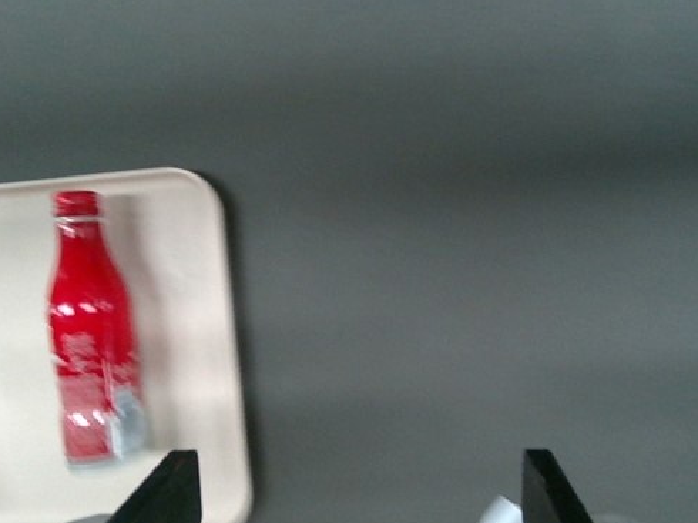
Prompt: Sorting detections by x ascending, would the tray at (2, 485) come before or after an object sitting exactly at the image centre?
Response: before

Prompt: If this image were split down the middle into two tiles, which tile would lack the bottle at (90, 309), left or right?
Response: right

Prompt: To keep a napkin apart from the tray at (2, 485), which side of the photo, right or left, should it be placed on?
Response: right

